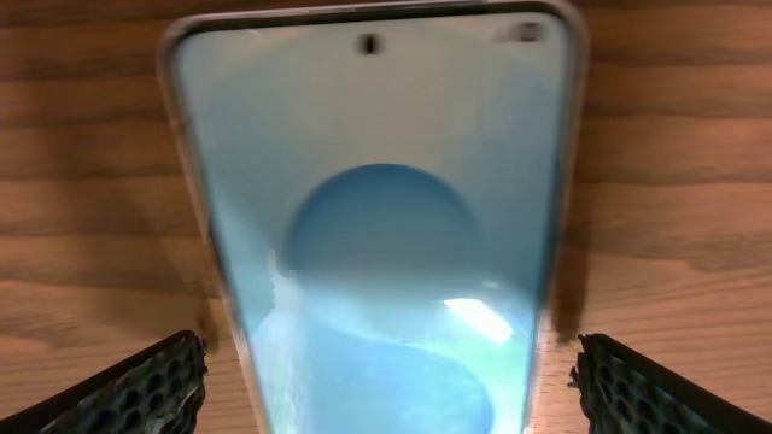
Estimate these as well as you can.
### What planar move lines the claw up with the phone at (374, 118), no forward motion?
0.2 cm to the left and 5.6 cm up.

### what's the forward distance to the phone from the fingertips along the approach axis
Around 0.6 cm to go.

